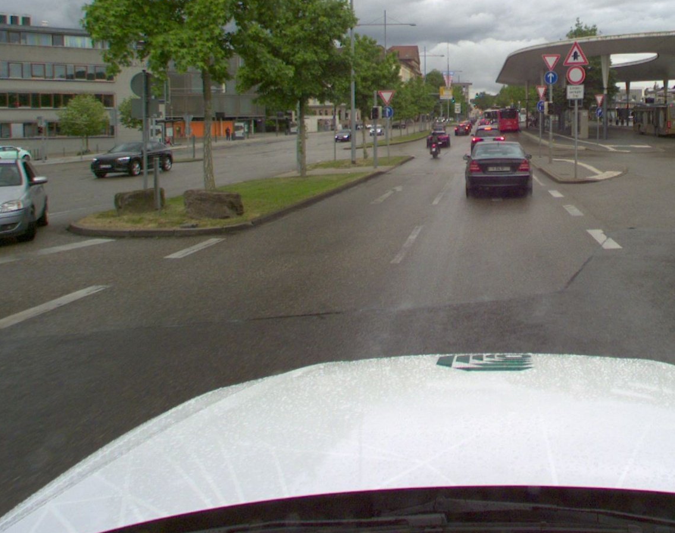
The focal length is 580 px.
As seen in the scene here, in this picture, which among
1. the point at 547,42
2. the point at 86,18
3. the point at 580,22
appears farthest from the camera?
the point at 580,22

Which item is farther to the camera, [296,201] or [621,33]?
[621,33]

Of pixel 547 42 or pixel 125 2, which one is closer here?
pixel 125 2

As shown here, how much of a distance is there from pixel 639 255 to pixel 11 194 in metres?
9.91

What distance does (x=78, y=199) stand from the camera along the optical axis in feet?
66.4

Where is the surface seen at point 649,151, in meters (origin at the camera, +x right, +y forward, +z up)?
(17.74, 29.82, 6.06)

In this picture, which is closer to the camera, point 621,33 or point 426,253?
point 426,253

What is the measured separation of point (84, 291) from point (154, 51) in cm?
580

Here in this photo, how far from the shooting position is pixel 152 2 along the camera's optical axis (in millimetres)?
11853

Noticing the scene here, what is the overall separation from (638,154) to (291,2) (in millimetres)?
22197

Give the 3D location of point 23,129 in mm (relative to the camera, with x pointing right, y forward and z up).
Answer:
(-33238, 71045, 15361)

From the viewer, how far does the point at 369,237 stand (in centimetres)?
931

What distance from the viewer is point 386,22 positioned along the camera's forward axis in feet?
185

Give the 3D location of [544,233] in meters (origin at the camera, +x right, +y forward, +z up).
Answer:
(3.17, 8.59, 0.42)

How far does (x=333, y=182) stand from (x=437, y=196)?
17.6 feet

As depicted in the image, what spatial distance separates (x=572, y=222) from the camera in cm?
941

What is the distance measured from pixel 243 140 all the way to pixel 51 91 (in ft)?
67.7

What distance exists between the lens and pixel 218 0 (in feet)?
37.1

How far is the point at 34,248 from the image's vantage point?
33.9ft

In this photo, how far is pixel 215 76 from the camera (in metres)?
13.7

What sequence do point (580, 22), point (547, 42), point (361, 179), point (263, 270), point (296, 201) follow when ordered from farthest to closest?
point (580, 22) > point (547, 42) > point (361, 179) > point (296, 201) > point (263, 270)

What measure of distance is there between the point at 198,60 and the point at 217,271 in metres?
5.56

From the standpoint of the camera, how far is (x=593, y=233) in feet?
27.6
